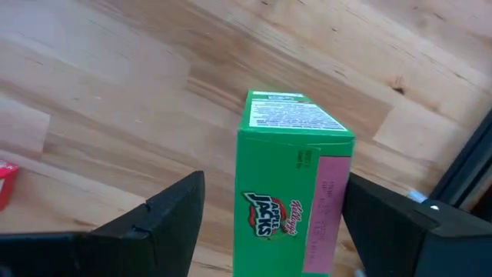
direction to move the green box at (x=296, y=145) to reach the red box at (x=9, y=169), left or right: left
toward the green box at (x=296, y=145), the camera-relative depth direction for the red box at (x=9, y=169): closer
